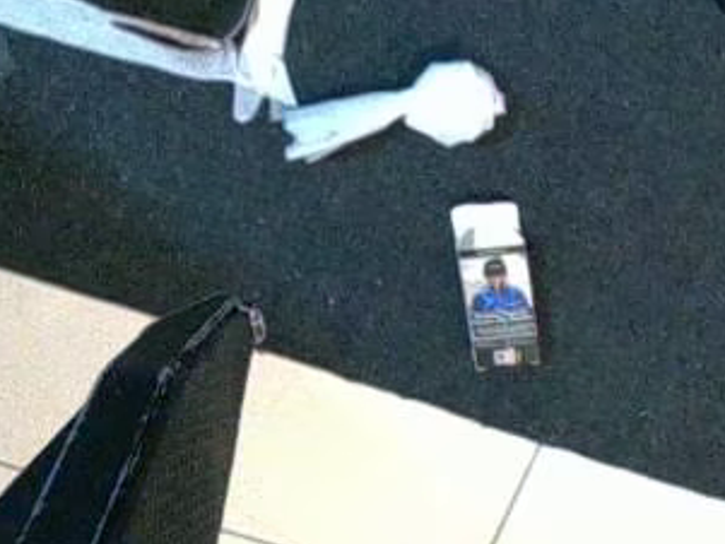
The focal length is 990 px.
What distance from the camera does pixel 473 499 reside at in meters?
0.78

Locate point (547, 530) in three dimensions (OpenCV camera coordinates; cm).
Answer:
(15.0, 20.7, 77.9)

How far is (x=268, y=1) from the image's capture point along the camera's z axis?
0.61 meters

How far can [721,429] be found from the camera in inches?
27.83

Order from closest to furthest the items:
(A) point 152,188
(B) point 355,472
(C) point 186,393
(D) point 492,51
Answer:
1. (C) point 186,393
2. (D) point 492,51
3. (A) point 152,188
4. (B) point 355,472

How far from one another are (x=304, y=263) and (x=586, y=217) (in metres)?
0.20

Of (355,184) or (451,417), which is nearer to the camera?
(355,184)

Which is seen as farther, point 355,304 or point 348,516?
point 348,516

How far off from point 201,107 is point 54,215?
14.2cm

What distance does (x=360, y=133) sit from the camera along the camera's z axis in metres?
0.62

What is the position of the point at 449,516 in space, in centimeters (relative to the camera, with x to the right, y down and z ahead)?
(7.1, 19.4, 78.7)

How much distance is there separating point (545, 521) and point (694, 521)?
118 millimetres

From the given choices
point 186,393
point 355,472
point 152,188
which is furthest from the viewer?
point 355,472

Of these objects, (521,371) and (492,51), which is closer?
(492,51)

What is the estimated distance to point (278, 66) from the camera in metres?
0.63

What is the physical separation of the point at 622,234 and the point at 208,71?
0.30 m

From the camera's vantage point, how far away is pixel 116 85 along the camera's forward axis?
0.66m

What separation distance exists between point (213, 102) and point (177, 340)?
57.3 centimetres

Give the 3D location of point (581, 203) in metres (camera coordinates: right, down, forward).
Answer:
(0.149, -0.047, 0.640)

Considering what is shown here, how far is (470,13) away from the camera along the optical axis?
0.59 metres

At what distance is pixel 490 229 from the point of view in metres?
0.65

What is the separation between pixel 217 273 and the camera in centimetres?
71.0

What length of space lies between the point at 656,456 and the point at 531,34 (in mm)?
341
